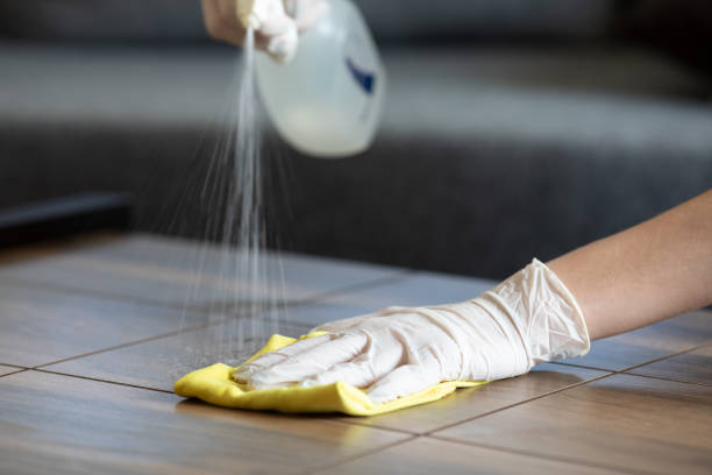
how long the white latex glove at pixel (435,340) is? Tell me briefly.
It measures roughly 22.4 centimetres.
